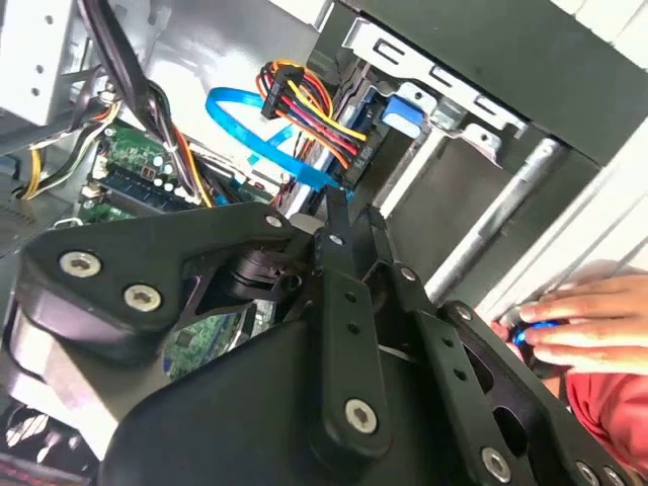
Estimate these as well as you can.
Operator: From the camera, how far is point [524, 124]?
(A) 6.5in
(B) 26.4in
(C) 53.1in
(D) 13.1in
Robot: (A) 6.5in
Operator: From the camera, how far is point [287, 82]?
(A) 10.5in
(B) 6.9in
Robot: (B) 6.9in
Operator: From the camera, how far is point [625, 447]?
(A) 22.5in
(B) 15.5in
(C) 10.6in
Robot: (A) 22.5in
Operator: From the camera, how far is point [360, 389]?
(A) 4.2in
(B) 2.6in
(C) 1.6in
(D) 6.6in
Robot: (B) 2.6in
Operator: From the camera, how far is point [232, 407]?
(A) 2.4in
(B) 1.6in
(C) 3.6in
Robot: (A) 2.4in
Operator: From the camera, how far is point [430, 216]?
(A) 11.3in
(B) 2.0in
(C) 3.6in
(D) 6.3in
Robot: (A) 11.3in
